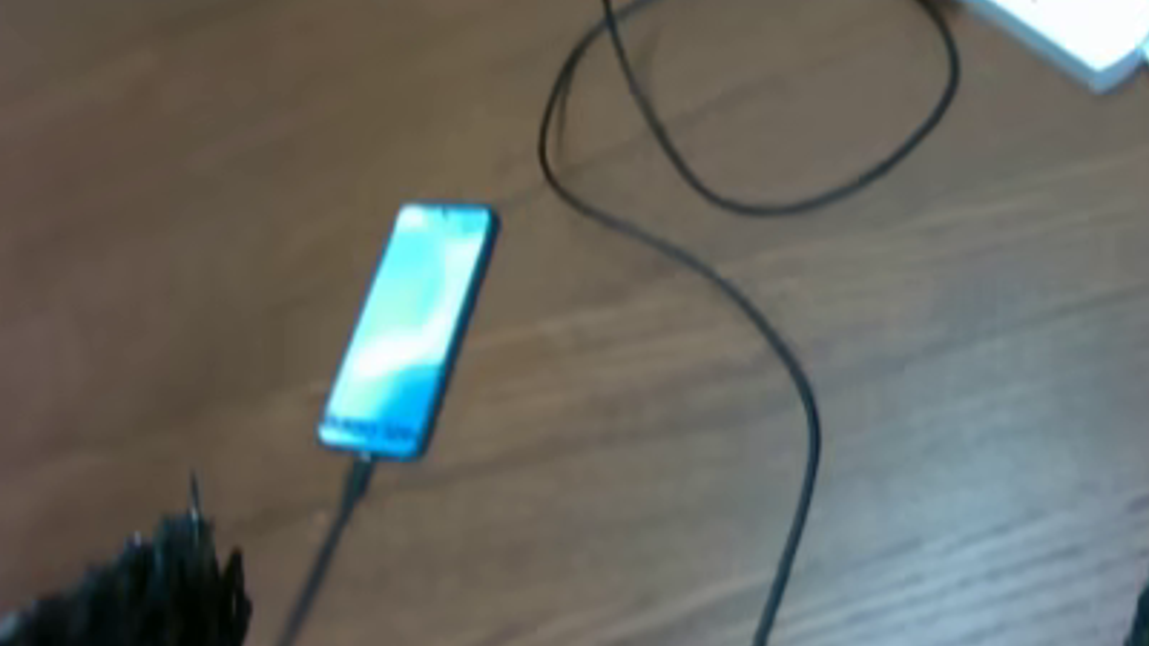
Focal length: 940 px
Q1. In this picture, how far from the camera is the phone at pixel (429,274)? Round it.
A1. It's about 58 centimetres away.

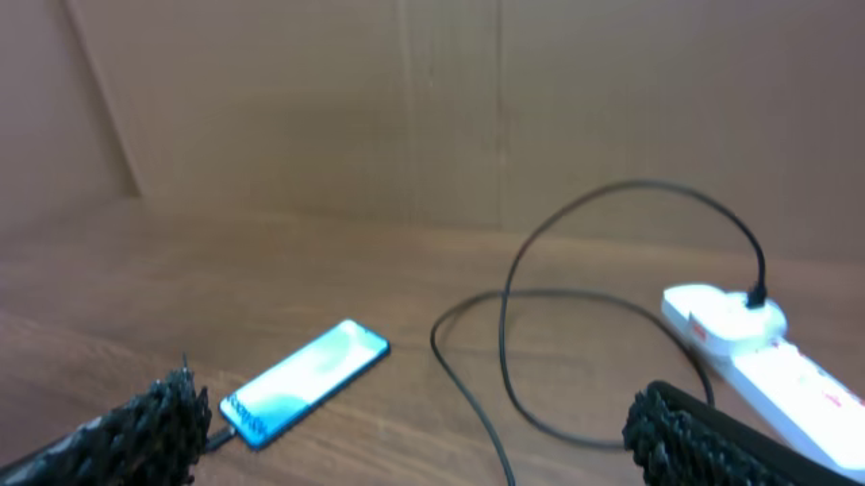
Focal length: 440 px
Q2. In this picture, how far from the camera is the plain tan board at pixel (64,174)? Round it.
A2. It's about 91 centimetres away.

